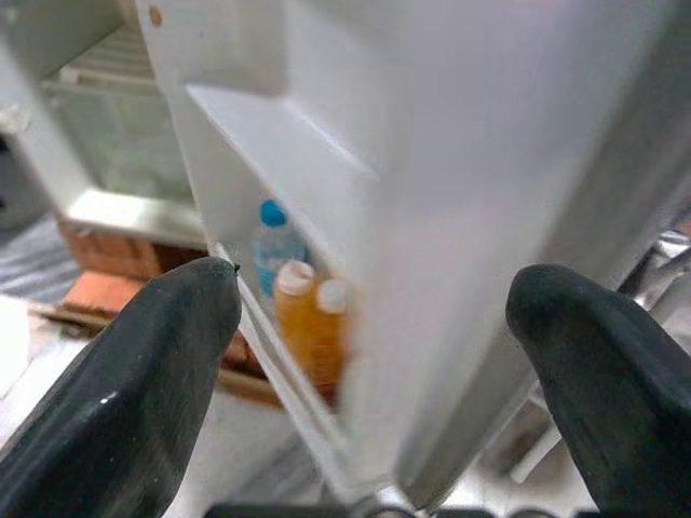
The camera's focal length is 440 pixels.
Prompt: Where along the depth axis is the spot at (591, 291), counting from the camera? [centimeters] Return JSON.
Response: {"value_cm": 8.1}

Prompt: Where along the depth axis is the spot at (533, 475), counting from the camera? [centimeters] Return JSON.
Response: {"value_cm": 85.1}

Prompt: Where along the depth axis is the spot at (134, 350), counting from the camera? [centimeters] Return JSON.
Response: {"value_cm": 6.3}

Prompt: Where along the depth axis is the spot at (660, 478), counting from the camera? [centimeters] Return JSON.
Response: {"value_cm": 6.0}

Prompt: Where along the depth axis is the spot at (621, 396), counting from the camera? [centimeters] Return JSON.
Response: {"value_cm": 6.7}

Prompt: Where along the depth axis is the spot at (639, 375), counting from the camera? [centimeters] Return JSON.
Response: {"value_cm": 6.4}

